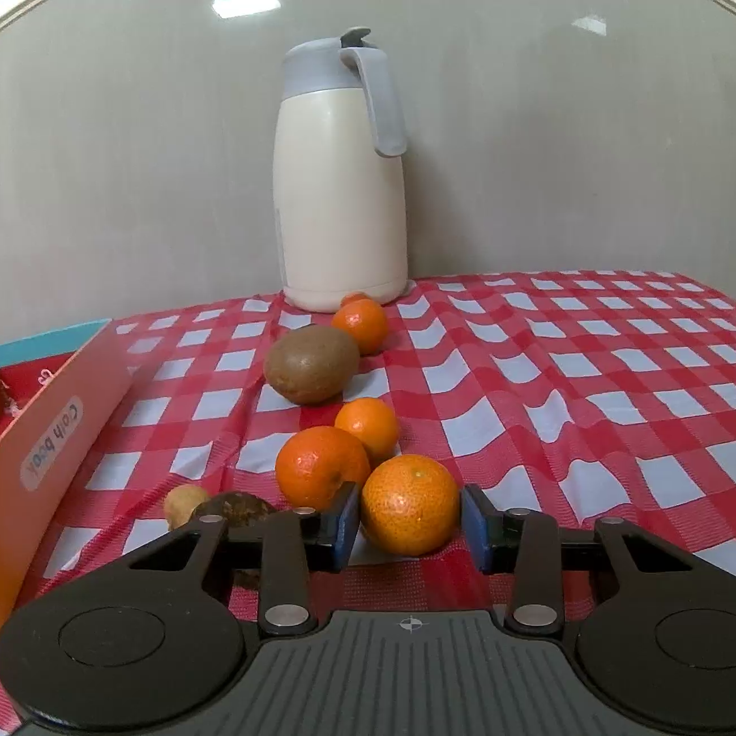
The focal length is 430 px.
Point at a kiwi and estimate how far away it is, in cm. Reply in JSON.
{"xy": [313, 365], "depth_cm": 24.1}
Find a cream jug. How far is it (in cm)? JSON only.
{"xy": [340, 192], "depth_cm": 33.6}
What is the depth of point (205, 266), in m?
0.476
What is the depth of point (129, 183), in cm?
40.1
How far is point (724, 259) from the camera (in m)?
0.578
